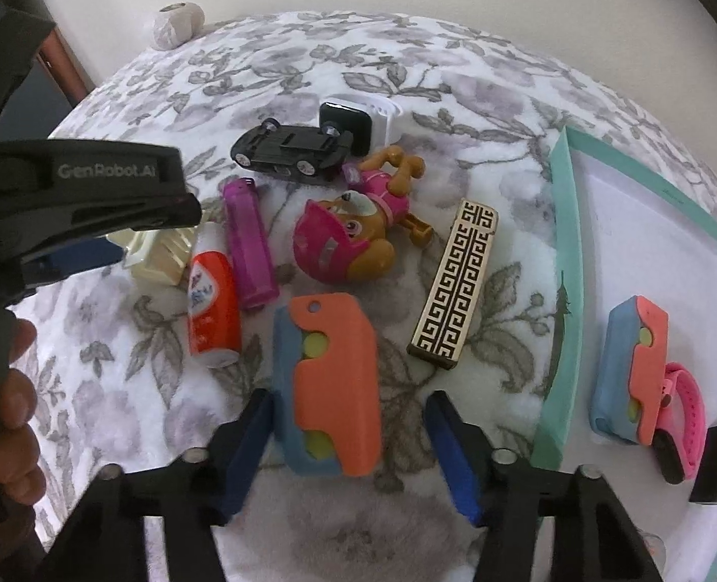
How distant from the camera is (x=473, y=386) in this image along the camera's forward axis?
0.123 meters

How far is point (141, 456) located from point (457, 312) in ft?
0.553

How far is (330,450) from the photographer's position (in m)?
0.100

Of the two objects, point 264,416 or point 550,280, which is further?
point 550,280

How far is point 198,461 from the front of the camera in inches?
2.63

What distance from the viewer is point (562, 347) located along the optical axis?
0.112 metres

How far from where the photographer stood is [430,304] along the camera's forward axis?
0.125 meters

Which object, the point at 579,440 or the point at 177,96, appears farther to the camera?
the point at 177,96

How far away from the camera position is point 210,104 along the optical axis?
0.230m

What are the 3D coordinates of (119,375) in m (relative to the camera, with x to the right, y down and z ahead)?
(-0.134, 0.045, 0.134)

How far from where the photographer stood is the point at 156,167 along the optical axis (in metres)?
0.081

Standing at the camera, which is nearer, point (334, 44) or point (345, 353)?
point (345, 353)

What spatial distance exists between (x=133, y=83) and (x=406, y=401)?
56.5 cm

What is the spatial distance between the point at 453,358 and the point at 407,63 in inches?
10.48

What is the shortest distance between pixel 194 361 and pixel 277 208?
0.094 meters

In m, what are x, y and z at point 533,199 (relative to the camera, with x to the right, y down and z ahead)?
(0.105, -0.056, 0.161)

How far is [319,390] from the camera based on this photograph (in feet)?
0.353

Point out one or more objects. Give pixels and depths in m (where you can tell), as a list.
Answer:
- gold patterned box [458,285]: 0.127 m
- purple lighter [247,244]: 0.148 m
- pink watch [682,427]
- black toy car [290,150]: 0.154 m
- blanket [417,56]: 0.240 m
- red bottle [211,305]: 0.125 m
